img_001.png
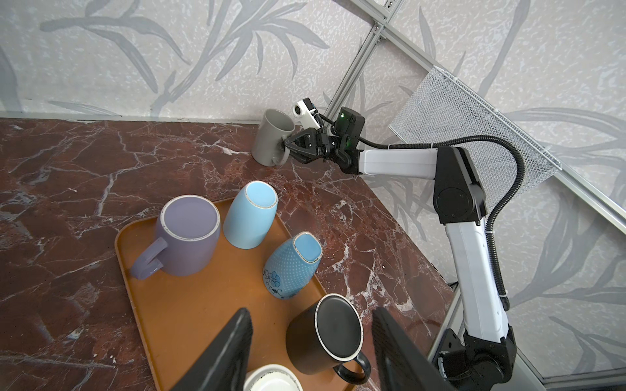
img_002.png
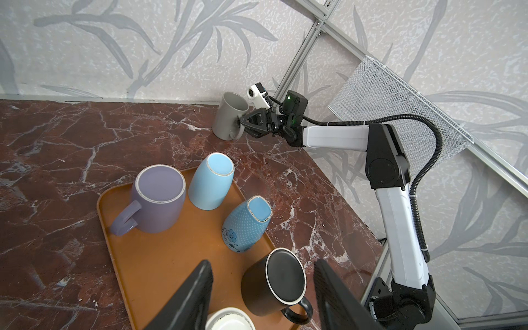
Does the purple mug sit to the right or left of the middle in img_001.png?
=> left
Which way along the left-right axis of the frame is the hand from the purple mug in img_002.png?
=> right
